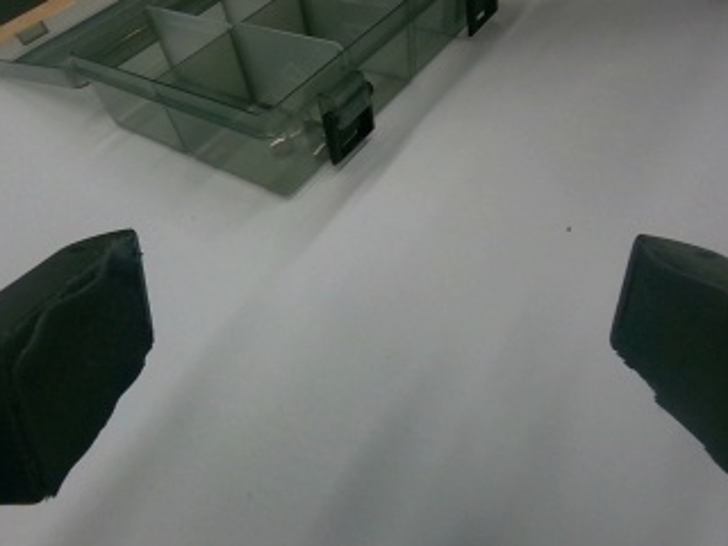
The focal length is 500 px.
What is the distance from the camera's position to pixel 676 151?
0.642 feet

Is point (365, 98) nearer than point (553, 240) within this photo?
No

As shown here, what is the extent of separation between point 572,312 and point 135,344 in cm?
12.8

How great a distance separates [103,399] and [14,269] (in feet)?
0.544

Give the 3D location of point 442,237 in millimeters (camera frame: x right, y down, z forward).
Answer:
(29, -13, 183)

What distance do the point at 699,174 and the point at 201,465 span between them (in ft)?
0.657

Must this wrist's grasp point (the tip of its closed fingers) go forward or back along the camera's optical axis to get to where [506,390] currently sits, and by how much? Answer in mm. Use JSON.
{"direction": "forward", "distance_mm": 36}

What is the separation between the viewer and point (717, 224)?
0.564 feet

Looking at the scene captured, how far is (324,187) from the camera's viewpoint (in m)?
0.208

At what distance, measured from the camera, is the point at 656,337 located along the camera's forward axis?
8.2 centimetres

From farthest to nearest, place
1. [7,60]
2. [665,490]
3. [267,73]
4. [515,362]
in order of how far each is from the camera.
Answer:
[7,60]
[267,73]
[515,362]
[665,490]

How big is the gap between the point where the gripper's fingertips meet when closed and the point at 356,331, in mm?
59

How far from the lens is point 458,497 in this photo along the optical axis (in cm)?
12.7

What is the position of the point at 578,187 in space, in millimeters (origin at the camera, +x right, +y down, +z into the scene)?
(81, -32, 190)

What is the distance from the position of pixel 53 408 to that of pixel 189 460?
0.280 ft

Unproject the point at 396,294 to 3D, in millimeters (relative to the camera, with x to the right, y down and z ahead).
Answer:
(11, 7, 169)

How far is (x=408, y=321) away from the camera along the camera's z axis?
0.532ft

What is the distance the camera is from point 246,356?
161mm

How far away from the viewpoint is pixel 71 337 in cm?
6.8

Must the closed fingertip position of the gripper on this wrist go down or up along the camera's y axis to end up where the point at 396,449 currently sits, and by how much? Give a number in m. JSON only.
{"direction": "down", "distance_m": 0.054}

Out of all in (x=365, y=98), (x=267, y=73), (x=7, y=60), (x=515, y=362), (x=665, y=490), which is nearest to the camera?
(x=665, y=490)

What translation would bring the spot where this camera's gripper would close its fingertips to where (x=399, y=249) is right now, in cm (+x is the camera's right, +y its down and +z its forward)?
(1.2, -0.4, 7.4)

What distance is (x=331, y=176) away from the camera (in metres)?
0.212

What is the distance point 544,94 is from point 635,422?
6.09 inches

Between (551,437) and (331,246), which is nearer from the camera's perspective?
(551,437)

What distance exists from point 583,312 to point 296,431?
0.095 m
